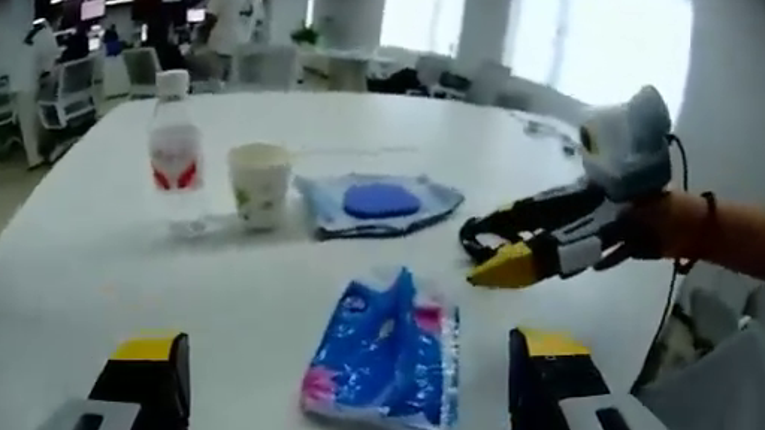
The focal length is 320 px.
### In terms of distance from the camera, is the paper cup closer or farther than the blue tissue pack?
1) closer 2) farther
2

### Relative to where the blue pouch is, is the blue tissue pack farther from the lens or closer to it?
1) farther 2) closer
2

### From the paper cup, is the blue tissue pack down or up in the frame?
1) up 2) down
2

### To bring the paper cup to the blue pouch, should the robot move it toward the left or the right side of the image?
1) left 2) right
2

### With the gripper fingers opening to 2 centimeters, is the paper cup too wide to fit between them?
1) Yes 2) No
1

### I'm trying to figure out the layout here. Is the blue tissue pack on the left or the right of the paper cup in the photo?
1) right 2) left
1

